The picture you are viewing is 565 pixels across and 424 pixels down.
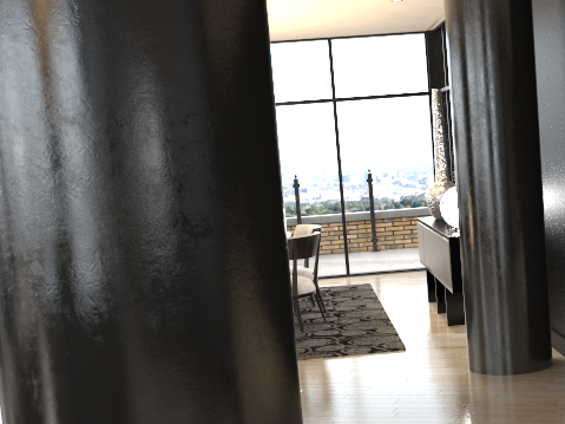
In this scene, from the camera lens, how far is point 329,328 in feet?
28.2

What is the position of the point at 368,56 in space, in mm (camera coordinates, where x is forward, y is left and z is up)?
(11946, -989, 1771)

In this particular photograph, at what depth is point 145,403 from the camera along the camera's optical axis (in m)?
2.88

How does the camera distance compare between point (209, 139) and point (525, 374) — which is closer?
point (209, 139)

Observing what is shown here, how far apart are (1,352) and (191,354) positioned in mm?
518

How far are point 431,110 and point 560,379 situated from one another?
614cm

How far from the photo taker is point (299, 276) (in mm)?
8926

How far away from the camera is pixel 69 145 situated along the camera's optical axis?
283 centimetres

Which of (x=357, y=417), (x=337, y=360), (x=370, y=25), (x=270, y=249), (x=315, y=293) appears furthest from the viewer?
(x=370, y=25)

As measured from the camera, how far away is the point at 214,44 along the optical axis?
2952mm

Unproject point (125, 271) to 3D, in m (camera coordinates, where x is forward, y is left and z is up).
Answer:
(2.86, 0.42, -0.16)

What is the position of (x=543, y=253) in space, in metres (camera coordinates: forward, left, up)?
(6.48, -1.65, -0.26)

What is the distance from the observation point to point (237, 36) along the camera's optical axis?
3012 millimetres

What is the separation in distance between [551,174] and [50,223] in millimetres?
4717

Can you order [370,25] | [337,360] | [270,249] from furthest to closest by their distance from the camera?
[370,25], [337,360], [270,249]

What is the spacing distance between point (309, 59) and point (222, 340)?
30.4 feet

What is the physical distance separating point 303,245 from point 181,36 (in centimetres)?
577

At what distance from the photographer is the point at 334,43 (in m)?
12.0

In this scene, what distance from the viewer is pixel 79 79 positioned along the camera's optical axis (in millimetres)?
2819

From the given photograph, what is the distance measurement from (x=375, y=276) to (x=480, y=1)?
5.91 meters

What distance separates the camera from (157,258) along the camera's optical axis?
2.88m

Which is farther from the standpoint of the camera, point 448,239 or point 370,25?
point 370,25
